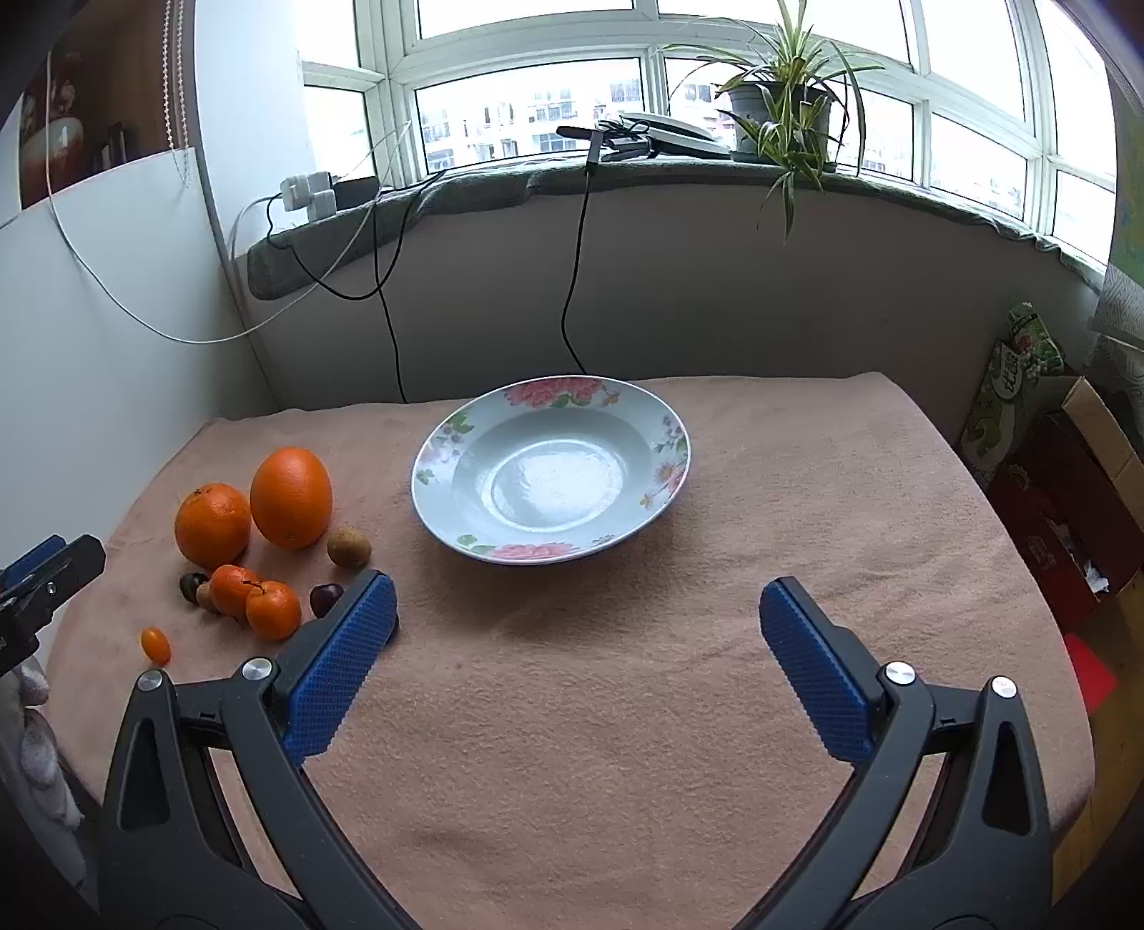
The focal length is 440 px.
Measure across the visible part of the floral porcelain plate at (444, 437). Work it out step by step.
Real size ≈ 17.7 cm
Opposite edges: (410, 491), (691, 448)
Size in pixels = sqrt((691 - 410)^2 + (491 - 448)^2) = 284 px
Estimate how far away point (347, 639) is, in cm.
7.9
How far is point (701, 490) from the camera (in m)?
0.28
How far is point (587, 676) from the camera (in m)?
0.19
